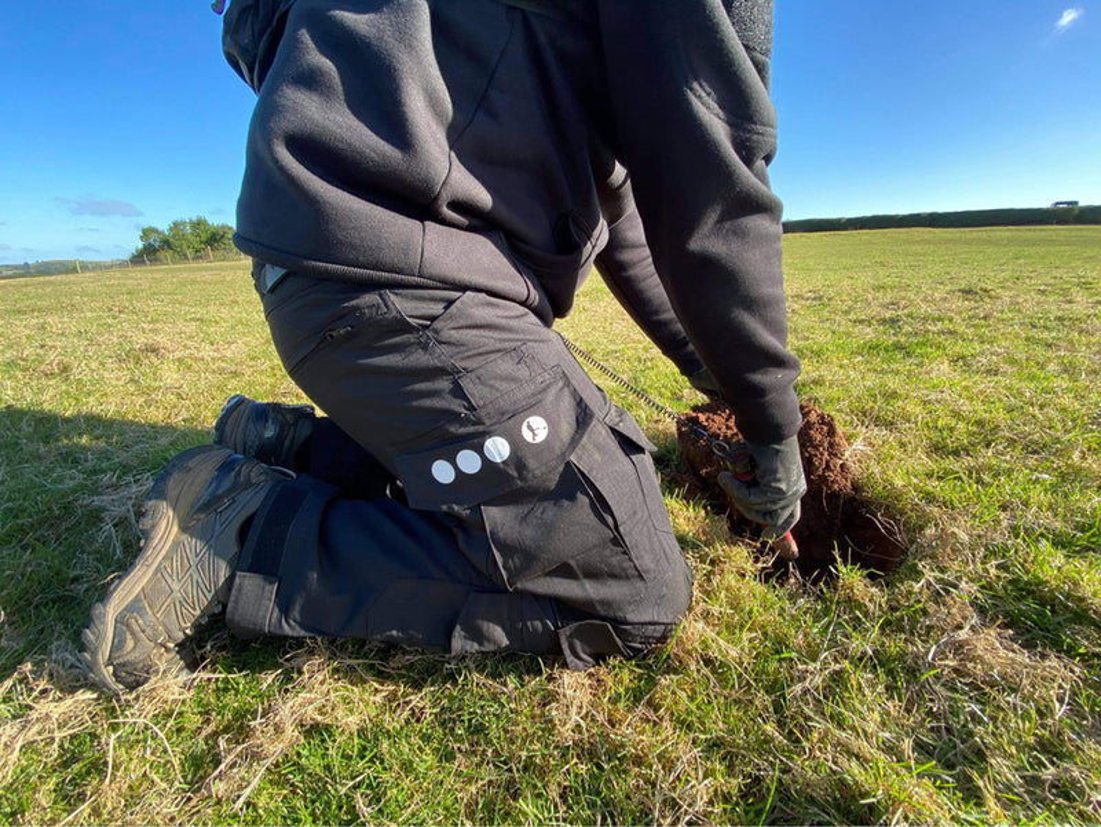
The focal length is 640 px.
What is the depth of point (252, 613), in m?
0.668
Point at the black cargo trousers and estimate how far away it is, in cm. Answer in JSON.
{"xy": [467, 489], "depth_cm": 64.1}
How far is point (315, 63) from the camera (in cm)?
59.2
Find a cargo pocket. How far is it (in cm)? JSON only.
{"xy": [527, 493], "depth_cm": 64.9}
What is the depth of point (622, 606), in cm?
67.6
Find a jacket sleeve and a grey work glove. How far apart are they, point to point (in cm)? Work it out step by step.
Jacket sleeve: at (640, 275), depth: about 101.6 cm
Grey work glove: at (770, 487), depth: about 76.7 cm
Offset across the image: about 32.9 cm
Depth offset = 101.6 - 76.7 = 24.9 cm
Distance = sqrt(offset across the image^2 + depth offset^2) = sqrt(32.9^2 + 24.9^2) = 41.3 cm
